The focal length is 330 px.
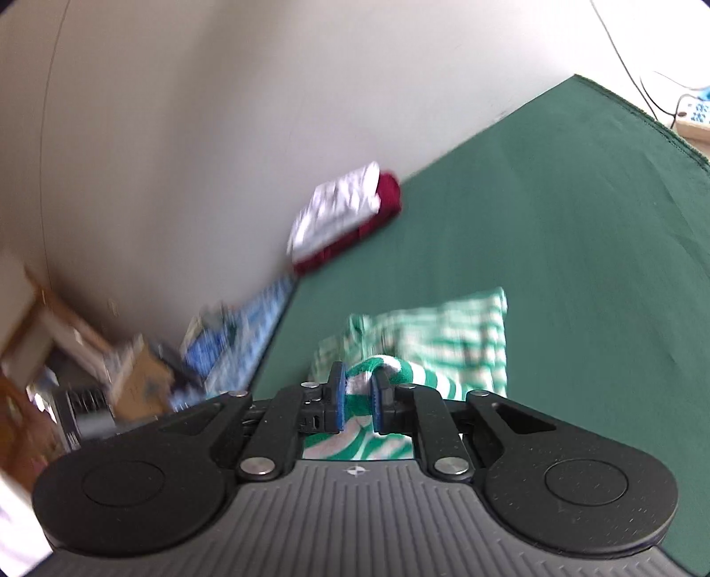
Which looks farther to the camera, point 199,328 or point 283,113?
point 199,328

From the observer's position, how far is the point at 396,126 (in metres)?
0.64

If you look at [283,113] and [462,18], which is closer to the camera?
[462,18]

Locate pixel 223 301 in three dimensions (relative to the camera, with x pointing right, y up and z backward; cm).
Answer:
(-51.8, -3.7, -119.5)

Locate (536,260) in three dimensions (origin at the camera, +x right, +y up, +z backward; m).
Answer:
(0.194, 0.034, -0.320)

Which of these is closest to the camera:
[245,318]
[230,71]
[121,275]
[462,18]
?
[462,18]

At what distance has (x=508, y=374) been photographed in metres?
0.27

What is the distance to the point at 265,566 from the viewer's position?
33 mm

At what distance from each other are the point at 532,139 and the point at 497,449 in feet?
1.81

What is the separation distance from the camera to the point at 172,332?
147.9 cm

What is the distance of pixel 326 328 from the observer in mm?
558

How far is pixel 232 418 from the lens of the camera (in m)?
0.07

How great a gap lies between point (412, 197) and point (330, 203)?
166mm

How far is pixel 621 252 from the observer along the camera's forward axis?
23.8 centimetres

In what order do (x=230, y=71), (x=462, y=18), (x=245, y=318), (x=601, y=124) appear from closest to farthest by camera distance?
(x=601, y=124)
(x=462, y=18)
(x=230, y=71)
(x=245, y=318)

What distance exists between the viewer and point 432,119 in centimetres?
61.1

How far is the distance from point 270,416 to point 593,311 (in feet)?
0.92

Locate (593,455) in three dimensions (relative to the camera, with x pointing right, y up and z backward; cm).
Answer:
(5.0, -3.5, -5.0)

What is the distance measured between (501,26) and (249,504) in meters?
0.72

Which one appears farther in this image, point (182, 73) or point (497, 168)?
point (182, 73)

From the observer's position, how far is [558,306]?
26.7 centimetres

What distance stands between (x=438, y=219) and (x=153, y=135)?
0.81 metres

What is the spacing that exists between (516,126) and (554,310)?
1.397ft
